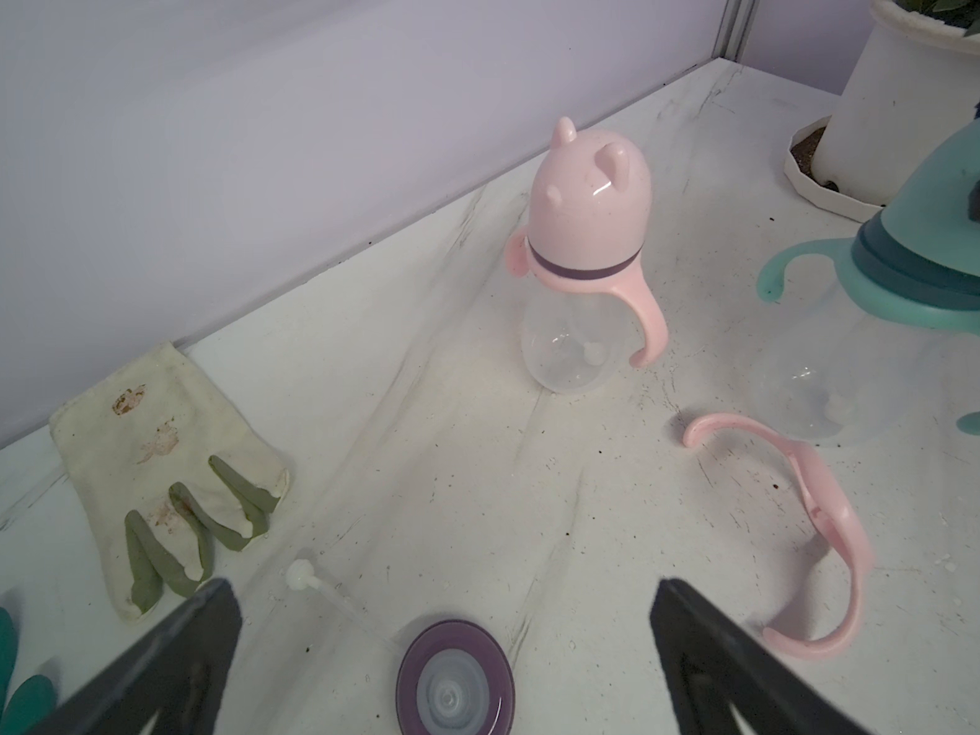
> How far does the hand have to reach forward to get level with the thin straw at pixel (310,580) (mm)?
Close to 132 mm.
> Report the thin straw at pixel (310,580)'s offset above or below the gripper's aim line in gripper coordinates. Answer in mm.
For the arm to point straight at the thin straw at pixel (310,580), its up/down shift in gripper coordinates is 165 mm down.
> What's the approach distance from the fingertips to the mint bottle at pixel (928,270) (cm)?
Close to 12.2 cm.
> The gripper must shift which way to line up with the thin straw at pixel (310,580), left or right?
left
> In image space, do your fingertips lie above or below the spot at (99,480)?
In the image, the fingertips are below the spot at (99,480).
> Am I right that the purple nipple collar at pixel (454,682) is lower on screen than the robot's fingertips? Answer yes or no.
Yes.
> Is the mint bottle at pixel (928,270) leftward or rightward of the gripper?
Right for the mint bottle at pixel (928,270).
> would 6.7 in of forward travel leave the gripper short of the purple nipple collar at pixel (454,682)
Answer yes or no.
No.
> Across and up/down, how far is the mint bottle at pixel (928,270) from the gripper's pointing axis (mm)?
The gripper should go 213 mm to the right and 40 mm up.
